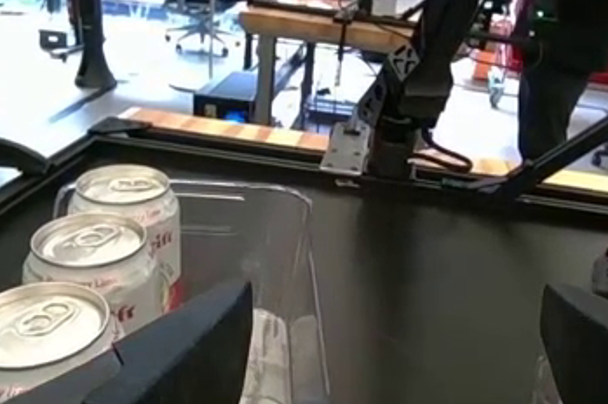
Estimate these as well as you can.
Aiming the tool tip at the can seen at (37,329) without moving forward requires 13.5 centimeters left and 6.6 centimeters down.
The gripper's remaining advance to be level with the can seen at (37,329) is 9.8 centimeters.
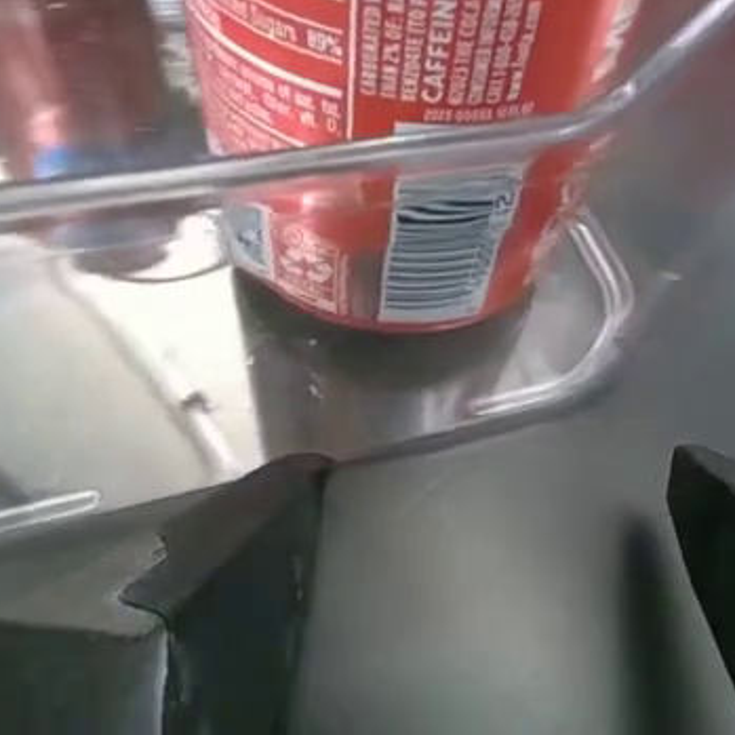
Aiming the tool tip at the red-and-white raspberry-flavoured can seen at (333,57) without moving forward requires 2.3 centimeters left and 6.1 centimeters up.
